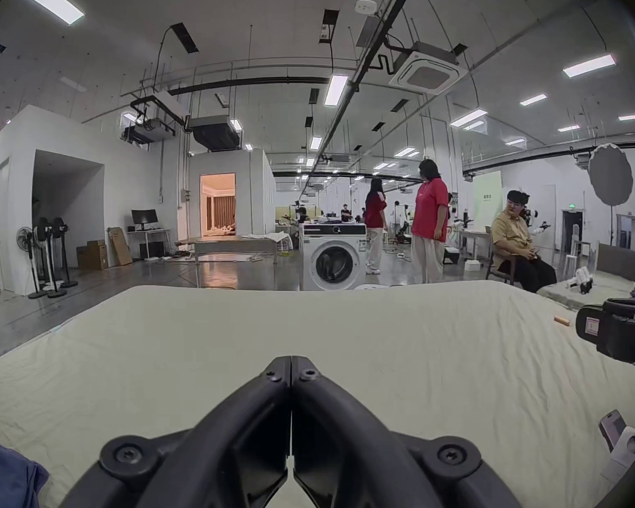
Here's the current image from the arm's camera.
(1) How far off is pixel x=476, y=290 from pixel x=93, y=257, in cm? Round it.
Solution: 604 centimetres
(2) How far off is pixel x=451, y=327 from pixel x=459, y=190, in cm? Round it.
Solution: 766 centimetres
(3) How far off is pixel x=115, y=303 from pixel x=334, y=323, in cm? Round it.
Solution: 84 centimetres
(4) From the camera, how far is pixel x=459, y=190, in cm? Round it.
Solution: 661 centimetres
(5) What's the difference between how far pixel x=93, y=257 is and how far pixel x=334, y=323 is from the camera, in cm? Round it.
Solution: 273 centimetres
(6) Tell me how far into the scene pixel x=476, y=290 sits, measured from the camera. (Unit: cm) Round it.
Solution: 97 centimetres
(7) How far away from the viewer does pixel x=451, y=327 sit, in cm? Round it.
Solution: 63 centimetres
